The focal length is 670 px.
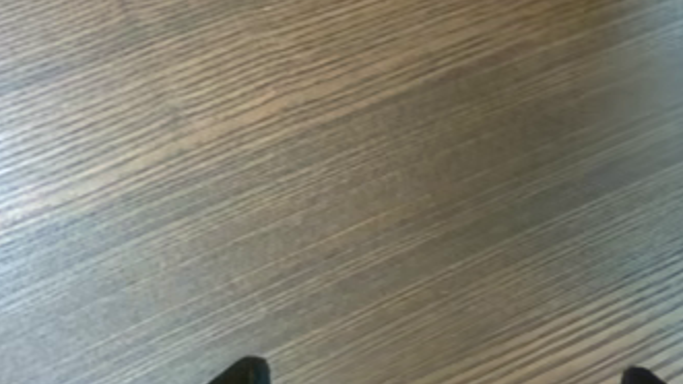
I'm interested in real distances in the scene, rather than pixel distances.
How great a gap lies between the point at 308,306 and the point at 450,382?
7.5cm

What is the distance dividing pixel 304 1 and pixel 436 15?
5.5cm

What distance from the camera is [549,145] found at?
0.293 meters

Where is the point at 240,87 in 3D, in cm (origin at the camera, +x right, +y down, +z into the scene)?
(-3.9, -4.2, 27.5)

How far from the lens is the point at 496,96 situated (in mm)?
286

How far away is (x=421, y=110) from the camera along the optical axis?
284 mm

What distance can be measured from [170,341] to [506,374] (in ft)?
0.484

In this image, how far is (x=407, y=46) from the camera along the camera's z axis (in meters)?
0.279

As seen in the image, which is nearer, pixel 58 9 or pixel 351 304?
pixel 58 9

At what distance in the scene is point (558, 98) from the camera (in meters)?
0.289

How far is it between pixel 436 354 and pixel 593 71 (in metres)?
0.146

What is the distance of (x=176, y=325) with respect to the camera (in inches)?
11.31

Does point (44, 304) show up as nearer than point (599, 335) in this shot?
Yes

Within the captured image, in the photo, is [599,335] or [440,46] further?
[599,335]

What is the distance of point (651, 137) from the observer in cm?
29.7

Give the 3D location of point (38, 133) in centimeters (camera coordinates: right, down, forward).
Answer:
(-11.1, -2.3, 27.1)

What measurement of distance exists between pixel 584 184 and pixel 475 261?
6.2 cm

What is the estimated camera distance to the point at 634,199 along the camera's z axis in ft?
0.987

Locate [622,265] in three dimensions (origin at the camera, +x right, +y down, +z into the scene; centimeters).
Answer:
(13.4, 3.5, 30.5)

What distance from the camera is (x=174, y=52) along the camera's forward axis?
0.271 metres

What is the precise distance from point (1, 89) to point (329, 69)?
120 mm
